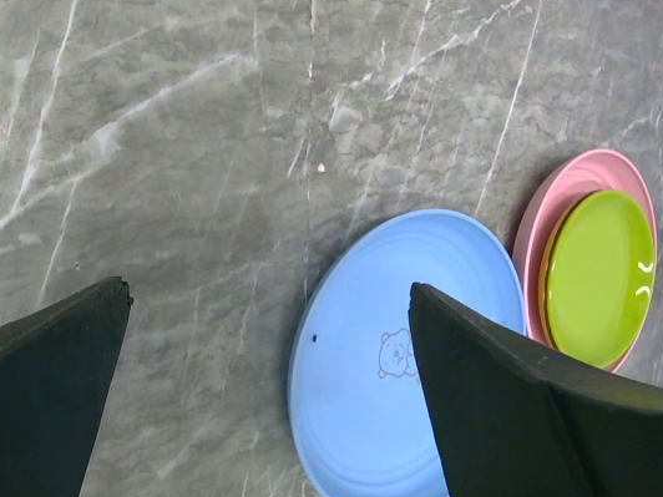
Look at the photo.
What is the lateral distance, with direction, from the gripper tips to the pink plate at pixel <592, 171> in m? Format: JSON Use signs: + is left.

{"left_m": -0.256}

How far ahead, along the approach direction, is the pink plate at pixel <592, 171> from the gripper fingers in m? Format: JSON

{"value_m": 0.217}

